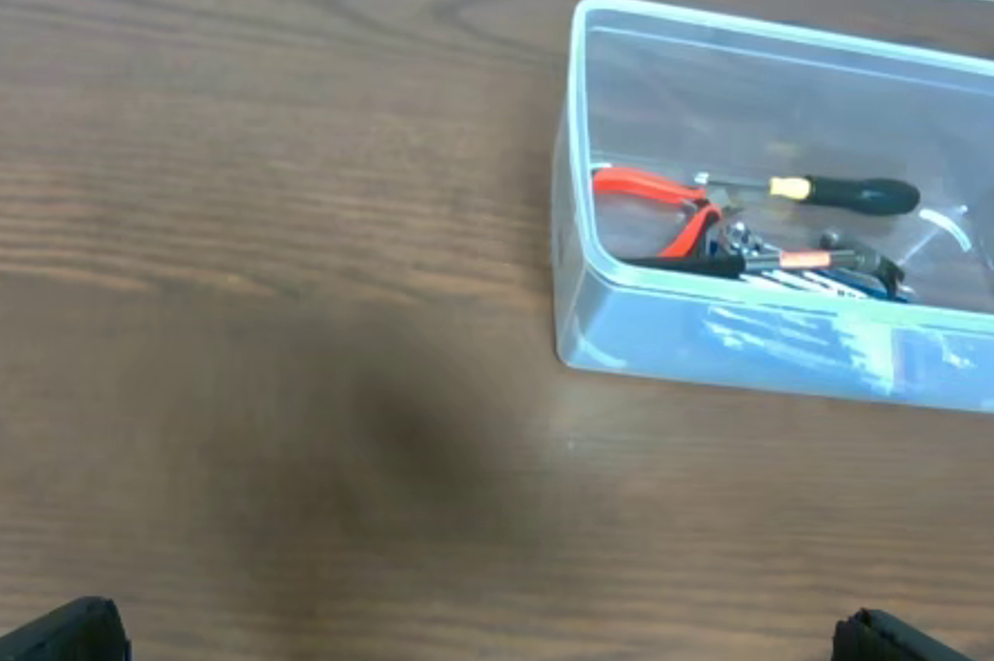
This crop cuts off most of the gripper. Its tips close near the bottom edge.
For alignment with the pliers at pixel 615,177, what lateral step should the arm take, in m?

Right: 0.080 meters

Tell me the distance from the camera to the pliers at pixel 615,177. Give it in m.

~0.433 meters

